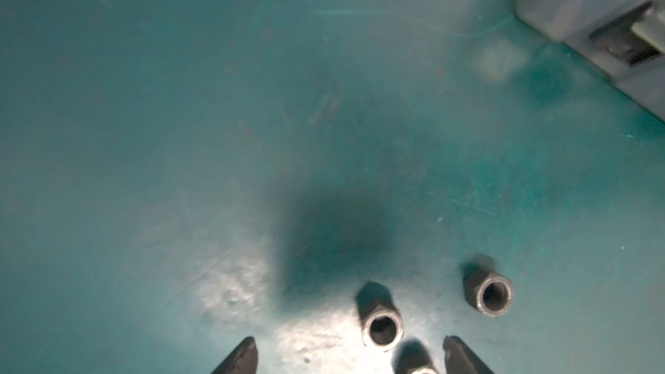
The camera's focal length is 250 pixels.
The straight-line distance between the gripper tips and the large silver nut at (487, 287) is 8.5 cm.
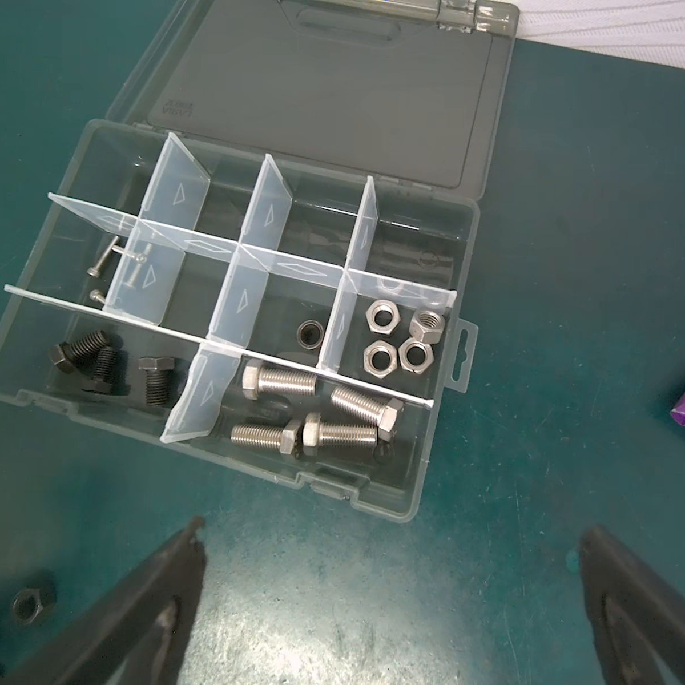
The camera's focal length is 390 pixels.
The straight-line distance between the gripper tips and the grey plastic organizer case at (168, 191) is 28.7 cm.
